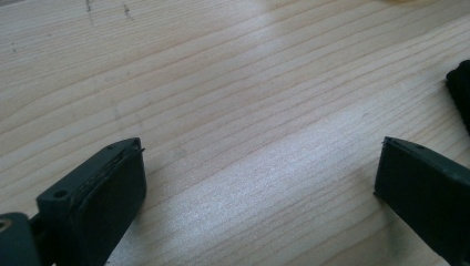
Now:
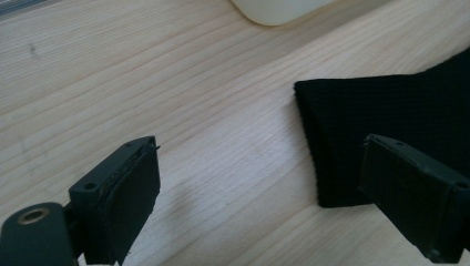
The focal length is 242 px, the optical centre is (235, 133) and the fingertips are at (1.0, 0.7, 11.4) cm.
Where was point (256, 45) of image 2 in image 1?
[384, 22]
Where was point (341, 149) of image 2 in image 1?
out of view
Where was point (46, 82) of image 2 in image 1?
[140, 44]
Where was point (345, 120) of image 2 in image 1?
out of view
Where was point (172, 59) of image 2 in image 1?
[283, 29]
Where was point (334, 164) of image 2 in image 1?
out of view
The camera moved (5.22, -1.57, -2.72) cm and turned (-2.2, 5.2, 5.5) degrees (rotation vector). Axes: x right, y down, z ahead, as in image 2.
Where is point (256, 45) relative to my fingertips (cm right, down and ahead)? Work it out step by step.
Same point in image 1: (384, 22)
Lens distortion: small
Corrected for the turn = (384, 22) rotated by (2.2, -5.2, -5.5) degrees = (347, 4)
Shift in x = 347 - 256 = 91 px
Pixels from centre = 347 - 235 = 112 px
Depth = (focal length × move right - pixels from centre × move ahead) / shift = (242 × 5.22 - 112 × (-2.72)) / 91 = (1263.24 - (-304.64)) / 91 = 1567.88 / 91 = 17.2 cm
Right of the camera = (x - centre x) × depth / focal length = (256 - 235) × 17.2 / 242 = 1.5 cm
Down from the camera = (y - centre y) × depth / focal length = (45 - 133) × 17.2 / 242 = -6.3 cm
Offset = (right, down, depth) - fingertips = (1.5, -6.3, 17.2) - (1.0, 0.7, 11.4) = (0.5, -7.0, 5.8) cm
Between the fingers? no
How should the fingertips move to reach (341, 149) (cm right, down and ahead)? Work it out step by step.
Same point in image 1: out of view, so can't triangulate
Estimated depth ≈ 13.3 cm
Right of the camera = (x - centre x) × depth / focal length = (341 - 235) × 13.3 / 242 = 5.8 cm
Down from the camera = (y - centre y) × depth / focal length = (149 - 133) × 13.3 / 242 = 0.9 cm
Offset = (right, down, depth) - fingertips = (5.8, 0.9, 13.3) - (1.0, 0.7, 11.4) = (4.8, 0.2, 1.9) cm
Between the fingers? no
